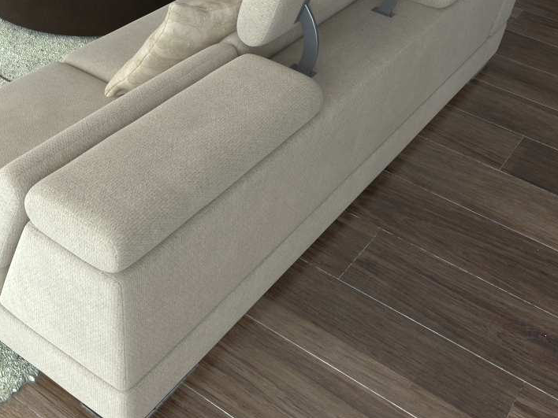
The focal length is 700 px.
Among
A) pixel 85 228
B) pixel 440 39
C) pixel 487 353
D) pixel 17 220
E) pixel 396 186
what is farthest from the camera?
pixel 396 186

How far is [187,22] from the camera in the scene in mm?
1784

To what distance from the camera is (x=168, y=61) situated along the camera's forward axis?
192cm

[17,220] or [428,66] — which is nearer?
[17,220]

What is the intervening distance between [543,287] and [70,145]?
1.57 m

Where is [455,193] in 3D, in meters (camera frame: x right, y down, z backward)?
(0.64, -0.06, -2.59)

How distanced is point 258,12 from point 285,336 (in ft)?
2.93

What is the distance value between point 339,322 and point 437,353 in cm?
29

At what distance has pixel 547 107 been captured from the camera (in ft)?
10.3

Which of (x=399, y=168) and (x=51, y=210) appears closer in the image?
(x=51, y=210)

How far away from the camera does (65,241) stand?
132 cm

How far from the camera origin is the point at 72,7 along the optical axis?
9.76 ft

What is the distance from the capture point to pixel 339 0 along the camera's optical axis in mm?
2217

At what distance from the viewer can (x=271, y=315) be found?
2.05 m

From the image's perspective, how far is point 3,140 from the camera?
74.6 inches

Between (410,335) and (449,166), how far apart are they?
883mm

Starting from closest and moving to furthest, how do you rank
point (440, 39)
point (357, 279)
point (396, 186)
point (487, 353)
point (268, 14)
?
point (268, 14) < point (487, 353) < point (357, 279) < point (440, 39) < point (396, 186)

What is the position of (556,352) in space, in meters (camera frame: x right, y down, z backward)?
(0.80, 0.42, -2.08)

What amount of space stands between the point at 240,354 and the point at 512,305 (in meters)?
0.88

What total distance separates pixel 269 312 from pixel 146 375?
0.54m

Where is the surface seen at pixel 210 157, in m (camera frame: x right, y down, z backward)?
(-0.14, -0.11, -1.45)

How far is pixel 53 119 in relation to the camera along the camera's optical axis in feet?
6.56

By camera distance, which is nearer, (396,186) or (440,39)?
(440,39)
